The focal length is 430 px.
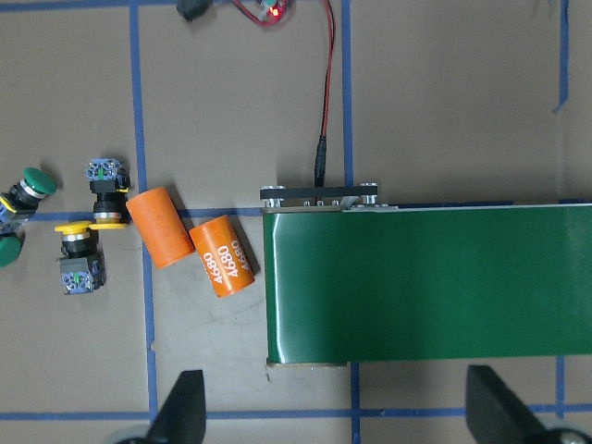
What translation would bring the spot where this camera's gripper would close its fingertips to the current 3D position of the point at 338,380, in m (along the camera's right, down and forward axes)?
(0.034, 0.128, 0.346)

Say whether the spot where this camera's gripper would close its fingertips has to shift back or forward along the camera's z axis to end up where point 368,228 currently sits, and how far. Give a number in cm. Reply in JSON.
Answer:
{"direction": "forward", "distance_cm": 26.4}

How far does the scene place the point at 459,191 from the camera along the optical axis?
1.613 ft

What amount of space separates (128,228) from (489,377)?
457 mm

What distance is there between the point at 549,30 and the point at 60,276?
0.631 m

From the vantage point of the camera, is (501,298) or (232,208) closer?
(501,298)

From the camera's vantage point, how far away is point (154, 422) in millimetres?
114

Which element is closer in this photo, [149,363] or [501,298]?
[501,298]

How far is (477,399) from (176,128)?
443 millimetres

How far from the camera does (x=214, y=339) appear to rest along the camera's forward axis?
20.03 inches

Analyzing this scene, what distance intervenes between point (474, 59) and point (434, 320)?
29.4cm

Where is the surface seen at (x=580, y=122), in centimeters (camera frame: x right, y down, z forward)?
(32.0, -11.5, 48.5)

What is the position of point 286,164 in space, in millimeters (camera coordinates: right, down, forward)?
(-14, -69, 494)

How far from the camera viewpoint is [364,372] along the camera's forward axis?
1.655 feet

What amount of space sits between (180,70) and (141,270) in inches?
9.32

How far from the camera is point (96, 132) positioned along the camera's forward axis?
19.62 inches

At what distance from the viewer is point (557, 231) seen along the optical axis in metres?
0.419

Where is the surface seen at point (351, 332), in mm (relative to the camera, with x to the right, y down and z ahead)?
(53, 109, 429)

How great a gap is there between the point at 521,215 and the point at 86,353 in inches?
20.00

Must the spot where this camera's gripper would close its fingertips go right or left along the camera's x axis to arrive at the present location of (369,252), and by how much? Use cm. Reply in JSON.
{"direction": "right", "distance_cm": 5.8}

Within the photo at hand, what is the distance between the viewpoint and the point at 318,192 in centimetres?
43.8

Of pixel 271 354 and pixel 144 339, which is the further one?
pixel 144 339

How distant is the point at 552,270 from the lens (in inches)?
16.60

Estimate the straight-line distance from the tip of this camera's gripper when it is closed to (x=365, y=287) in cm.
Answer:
27.2

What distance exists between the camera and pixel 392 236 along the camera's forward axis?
424 millimetres
